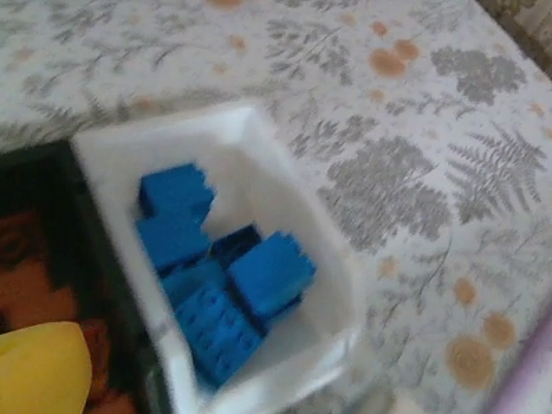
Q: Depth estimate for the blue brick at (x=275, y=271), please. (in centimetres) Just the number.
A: 32
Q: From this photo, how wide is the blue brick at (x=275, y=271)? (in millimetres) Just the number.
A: 43
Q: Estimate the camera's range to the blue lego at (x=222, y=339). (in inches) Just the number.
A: 12
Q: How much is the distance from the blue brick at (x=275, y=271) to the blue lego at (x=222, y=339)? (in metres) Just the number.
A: 0.05
